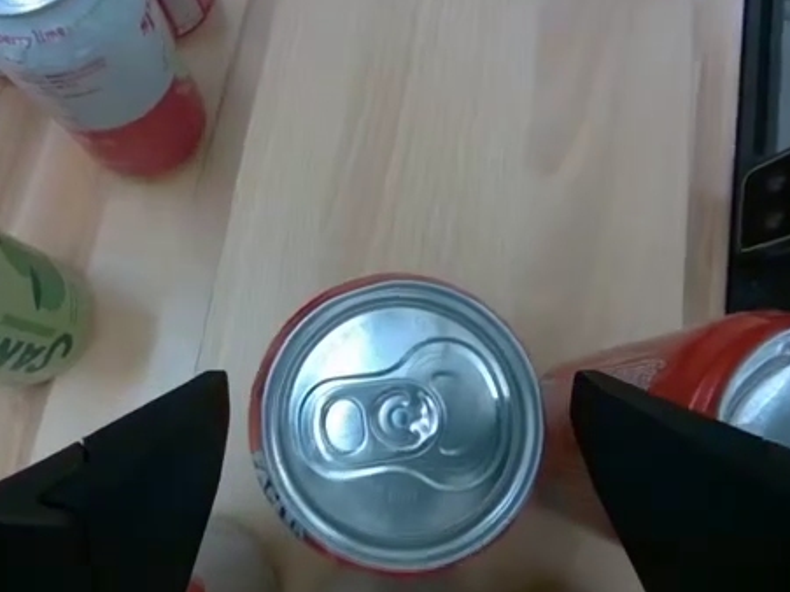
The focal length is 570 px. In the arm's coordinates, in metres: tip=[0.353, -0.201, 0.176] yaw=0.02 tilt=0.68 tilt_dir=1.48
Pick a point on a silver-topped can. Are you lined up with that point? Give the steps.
Silver-topped can: pixel (400, 421)
Where the gripper would land if it went straight down: (400, 399)
Offset right in the picture ≈ -0.001 m
Offset up in the picture ≈ -0.004 m
Picture right, in the arm's axes = (cos(yaw), sin(yaw)) = (cos(0.02), sin(0.02)) = (1.000, 0.020)
Picture up, in the arm's axes = (-sin(yaw), cos(yaw)) = (-0.020, 1.000)
Move = offset right × picture right + offset up × picture up = -0.001 × (1.000, 0.020) + (-0.004) × (-0.020, 1.000) = (-0.001, -0.004) m
New position = tip + move = (0.353, -0.201) + (-0.001, -0.004) = (0.352, -0.205) m
Distance to move = √((-0.001)² + (-0.004)²) = 0.004 m
Lined up (within 0.02 m)? 0.004 < 0.02, so yes
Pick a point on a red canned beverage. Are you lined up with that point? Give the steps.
Red canned beverage: pixel (69, 30)
Where the gripper would land if it went straight down: (400, 399)
Offset right in the picture ≈ -0.102 m
Offset up in the picture ≈ 0.136 m
Picture right, in the arm's axes = (cos(yaw), sin(yaw)) = (cos(0.02), sin(0.02)) = (1.000, 0.020)
Picture up, in the arm's axes = (-sin(yaw), cos(yaw)) = (-0.020, 1.000)
Move = offset right × picture right + offset up × picture up = -0.102 × (1.000, 0.020) + 0.136 × (-0.020, 1.000) = (-0.105, 0.134) m
New position = tip + move = (0.353, -0.201) + (-0.105, 0.134) = (0.248, -0.067) m
Distance to move = √((-0.105)² + 0.134²) = 0.170 m
Lined up (within 0.02 m)? 0.170 ≥ 0.02, so no
